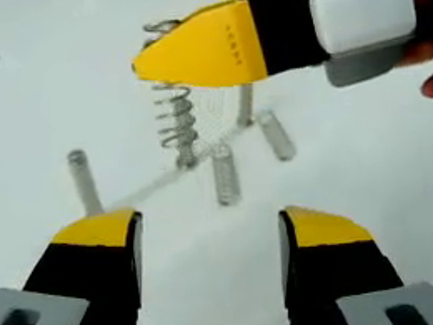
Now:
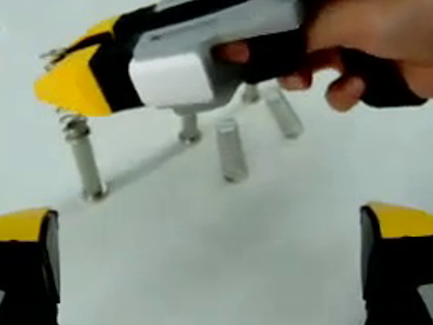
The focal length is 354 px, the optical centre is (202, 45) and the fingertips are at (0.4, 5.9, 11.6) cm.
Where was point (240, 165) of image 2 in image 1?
[234, 189]
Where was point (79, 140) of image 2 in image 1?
[78, 170]
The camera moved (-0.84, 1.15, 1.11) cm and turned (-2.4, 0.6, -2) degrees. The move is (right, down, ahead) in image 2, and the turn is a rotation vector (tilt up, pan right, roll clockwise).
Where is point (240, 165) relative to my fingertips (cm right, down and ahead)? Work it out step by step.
Same point in image 1: (234, 189)
Lens distortion: large, but it has little effect on this depth
With the camera's turn undone = (234, 189) rotated by (2.4, -0.6, 2) degrees = (225, 173)
Parallax in x = 225 - 240 = -15 px
Pixels from centre = 225 - 202 = 23 px
Depth = (focal length * move right - pixels from centre * move ahead) / parallax = (354 * (-0.84) - 23 * 1.11) / (-15) = (-297.36 - 25.53) / (-15) = -322.89 / (-15) = 21.5 cm
Right of the camera: about 2.4 cm
Down from the camera: about 7.6 cm
Offset = (right, down, depth) - fingertips = (2.4, 7.6, 21.5) - (0.4, 5.9, 11.6) = (2.0, 1.7, 9.9) cm
Between the fingers? no
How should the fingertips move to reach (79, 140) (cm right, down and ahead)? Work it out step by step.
Same point in image 1: (78, 170)
Lens distortion: too large to triangulate
Estimated depth: about 18.0 cm
Right of the camera: about -6.7 cm
Down from the camera: about 5.2 cm
Offset = (right, down, depth) - fingertips = (-6.7, 5.2, 18.0) - (0.4, 5.9, 11.6) = (-7.1, -0.7, 6.4) cm
Between the fingers? no
